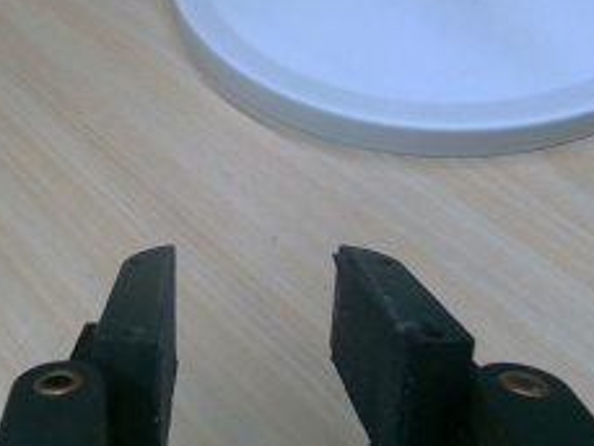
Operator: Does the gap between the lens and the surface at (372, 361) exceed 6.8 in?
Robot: Nope.
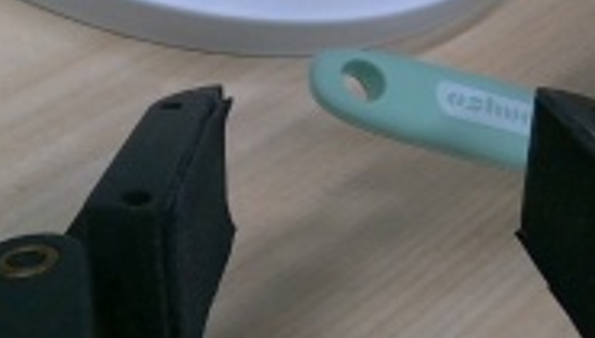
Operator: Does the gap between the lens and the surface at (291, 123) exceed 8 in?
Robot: Nope.
